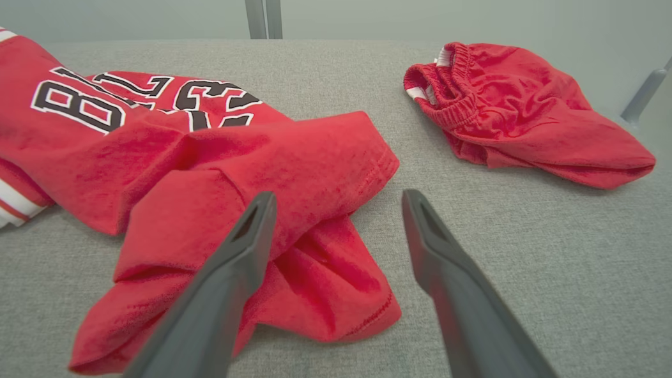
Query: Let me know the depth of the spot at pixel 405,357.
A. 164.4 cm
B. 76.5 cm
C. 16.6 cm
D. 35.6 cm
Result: C
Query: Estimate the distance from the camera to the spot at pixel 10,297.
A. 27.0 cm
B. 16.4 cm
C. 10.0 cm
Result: B
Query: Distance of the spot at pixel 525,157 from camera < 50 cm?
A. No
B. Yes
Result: B
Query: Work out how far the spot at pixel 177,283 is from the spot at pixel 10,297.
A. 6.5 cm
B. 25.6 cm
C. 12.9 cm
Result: C
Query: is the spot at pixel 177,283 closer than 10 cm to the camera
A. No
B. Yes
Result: A
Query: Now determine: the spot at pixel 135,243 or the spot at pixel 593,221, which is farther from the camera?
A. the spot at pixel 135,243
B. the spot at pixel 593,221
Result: B
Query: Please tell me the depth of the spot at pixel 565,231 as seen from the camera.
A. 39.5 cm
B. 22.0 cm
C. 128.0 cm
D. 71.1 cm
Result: B
